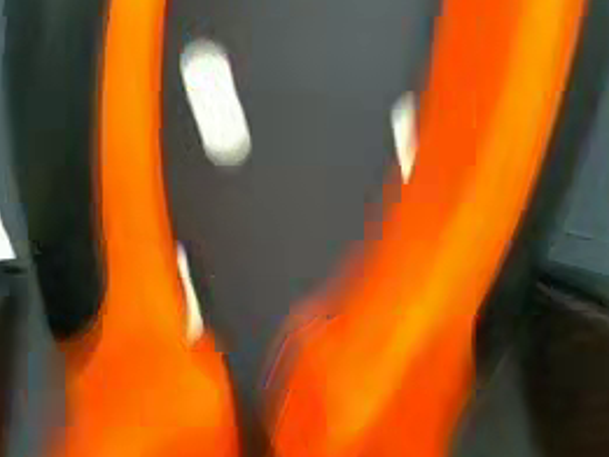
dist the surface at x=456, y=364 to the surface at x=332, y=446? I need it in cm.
1.3 cm

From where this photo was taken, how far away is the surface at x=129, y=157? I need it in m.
0.077 m

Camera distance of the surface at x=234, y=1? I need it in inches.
3.7 in

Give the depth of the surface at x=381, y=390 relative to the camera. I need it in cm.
8.3 cm

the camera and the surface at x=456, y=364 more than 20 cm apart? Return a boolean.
false

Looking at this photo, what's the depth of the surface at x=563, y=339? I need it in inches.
3.3 in

